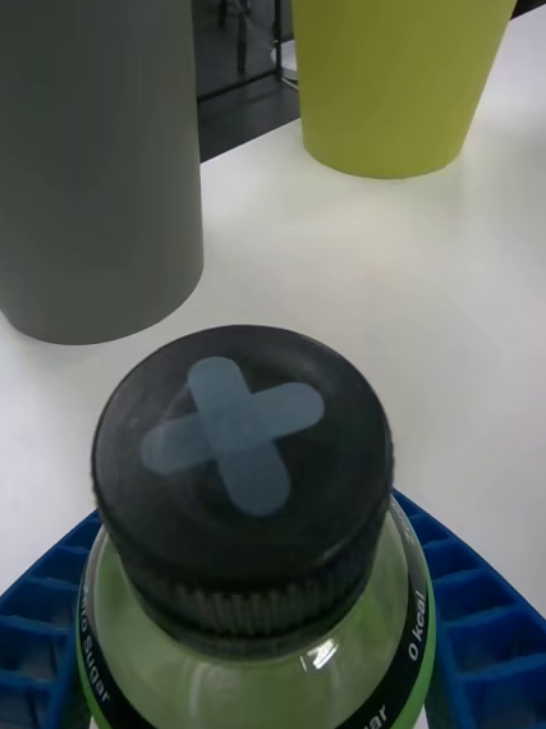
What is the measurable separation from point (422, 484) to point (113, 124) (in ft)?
0.776

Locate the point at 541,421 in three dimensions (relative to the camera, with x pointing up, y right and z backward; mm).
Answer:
(-32, 151, -287)

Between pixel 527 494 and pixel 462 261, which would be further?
pixel 462 261

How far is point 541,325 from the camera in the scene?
33.3 centimetres

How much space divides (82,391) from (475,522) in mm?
234

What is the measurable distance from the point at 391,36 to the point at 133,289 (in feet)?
0.852

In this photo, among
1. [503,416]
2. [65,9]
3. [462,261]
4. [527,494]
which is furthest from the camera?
[462,261]

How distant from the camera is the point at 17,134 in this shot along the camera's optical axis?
0.217 m

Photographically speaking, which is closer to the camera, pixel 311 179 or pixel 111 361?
pixel 111 361

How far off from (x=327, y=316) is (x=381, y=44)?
0.676ft

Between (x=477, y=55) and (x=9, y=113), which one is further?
(x=477, y=55)

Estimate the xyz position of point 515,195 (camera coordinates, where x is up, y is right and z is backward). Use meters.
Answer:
(0.145, 0.208, -0.429)

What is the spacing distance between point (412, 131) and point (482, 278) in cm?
14.7

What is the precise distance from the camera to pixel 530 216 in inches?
16.08

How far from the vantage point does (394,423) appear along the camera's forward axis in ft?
0.948

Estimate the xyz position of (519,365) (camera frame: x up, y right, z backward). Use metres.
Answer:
(0.000, 0.152, -0.312)

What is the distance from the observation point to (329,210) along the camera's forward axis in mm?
424

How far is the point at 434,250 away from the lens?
0.385 m

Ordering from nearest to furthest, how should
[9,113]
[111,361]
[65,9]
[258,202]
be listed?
[65,9], [9,113], [111,361], [258,202]

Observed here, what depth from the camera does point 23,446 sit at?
286 mm

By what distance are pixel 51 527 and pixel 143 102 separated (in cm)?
21.8

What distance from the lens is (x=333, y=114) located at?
16.67 inches

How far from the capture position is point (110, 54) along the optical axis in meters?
0.211
